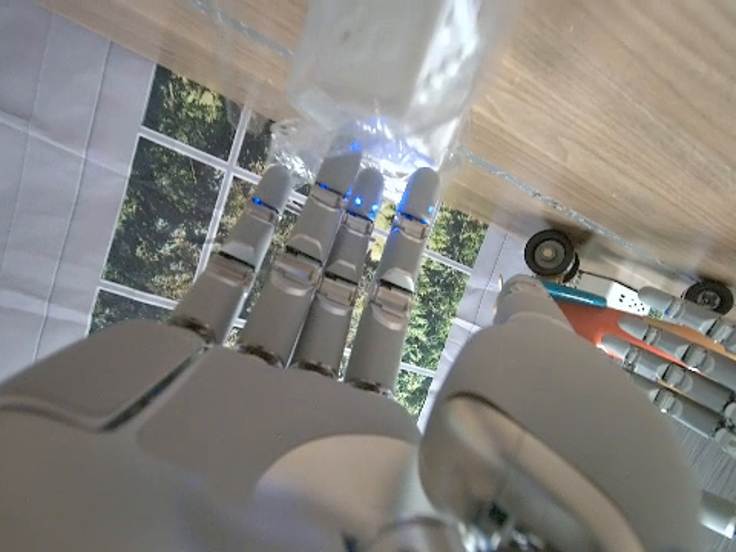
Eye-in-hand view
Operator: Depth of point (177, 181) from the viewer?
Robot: Approximately 46.6 centimetres.
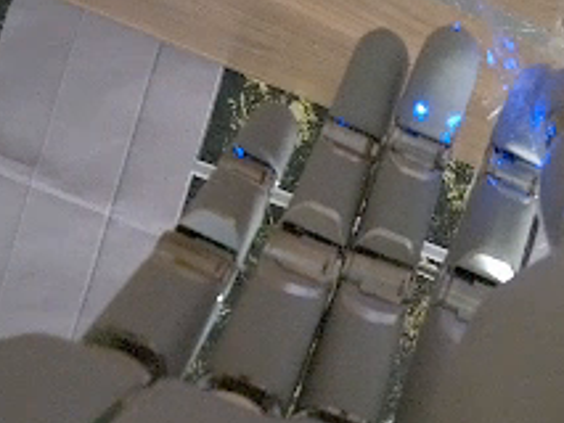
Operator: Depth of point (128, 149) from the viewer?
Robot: Approximately 51.4 centimetres.
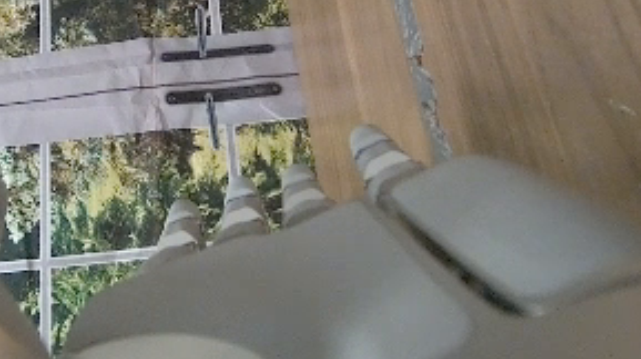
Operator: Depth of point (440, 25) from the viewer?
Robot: Approximately 24.9 centimetres.
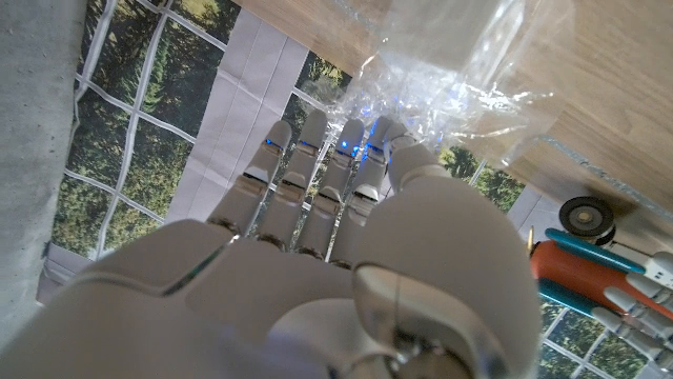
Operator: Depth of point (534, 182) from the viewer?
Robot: Approximately 47.4 centimetres.
